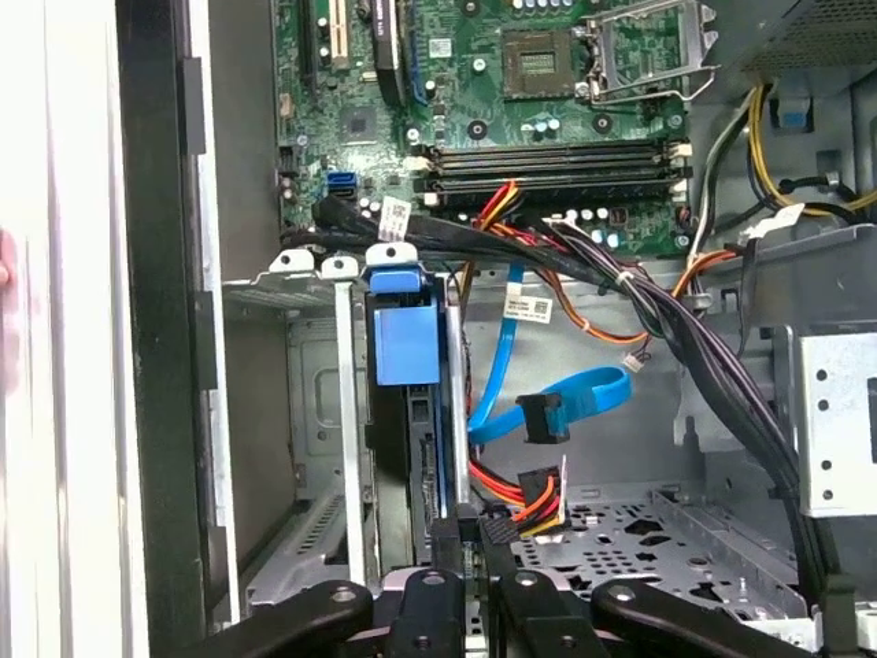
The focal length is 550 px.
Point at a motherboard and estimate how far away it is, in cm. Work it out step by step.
Location: (425, 103)
Endpoints: (278, 128), (685, 128)
Span in pixels = 685 − 278 = 407 px
Real span ≈ 24.4 cm
Depth = focal length × real span ÷ span in pixels = 550 × 24.4 ÷ 407 = 33.0 cm
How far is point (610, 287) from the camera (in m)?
0.271
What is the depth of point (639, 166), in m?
0.317
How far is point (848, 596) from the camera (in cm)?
17.4
